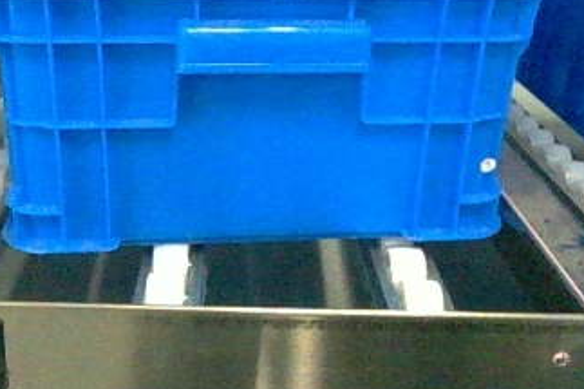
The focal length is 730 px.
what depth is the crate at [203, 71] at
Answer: around 379 millimeters
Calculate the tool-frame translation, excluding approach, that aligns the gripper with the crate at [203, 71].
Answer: left 27 millimeters / down 93 millimeters
